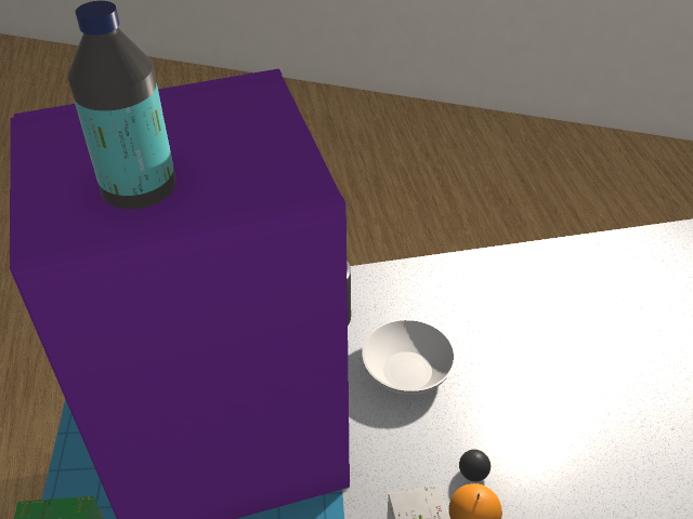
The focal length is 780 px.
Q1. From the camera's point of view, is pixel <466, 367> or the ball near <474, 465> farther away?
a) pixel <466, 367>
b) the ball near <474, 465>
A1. a)

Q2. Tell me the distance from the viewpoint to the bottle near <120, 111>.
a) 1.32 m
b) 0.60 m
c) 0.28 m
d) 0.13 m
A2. b)

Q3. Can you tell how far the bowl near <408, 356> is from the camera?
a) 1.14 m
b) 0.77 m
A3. a)

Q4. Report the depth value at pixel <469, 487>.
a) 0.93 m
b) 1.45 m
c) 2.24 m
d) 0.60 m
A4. a)

